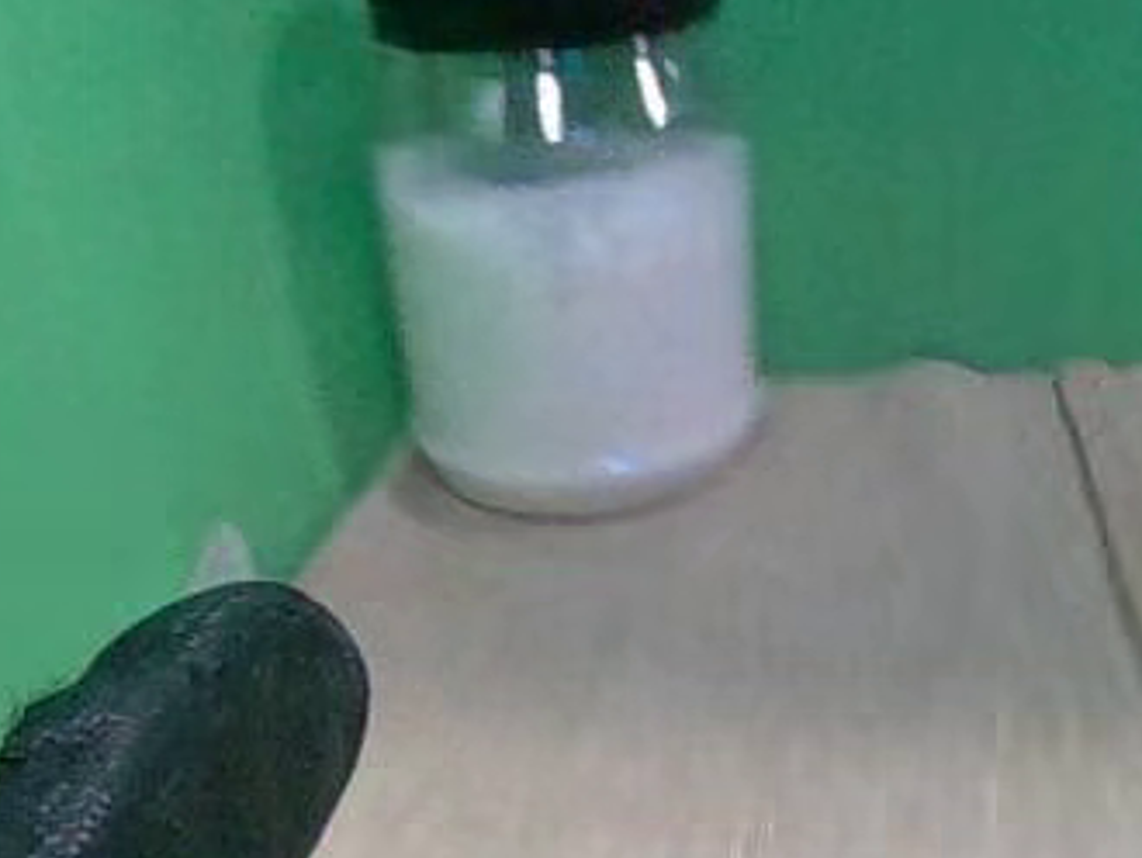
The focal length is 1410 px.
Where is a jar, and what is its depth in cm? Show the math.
Pixel: (562, 164)
Opposite edges: (384, 223), (749, 188)
Size in pixels = √((749 - 384)² + (223 - 188)²) = 367 px
Physical size ≈ 9.8 cm
Depth = focal length · physical size / size in pixels = 1410 · 9.8 / 367 = 37.7 cm
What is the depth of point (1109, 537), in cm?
37.6
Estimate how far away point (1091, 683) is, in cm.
32.2
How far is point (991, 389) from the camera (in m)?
0.45
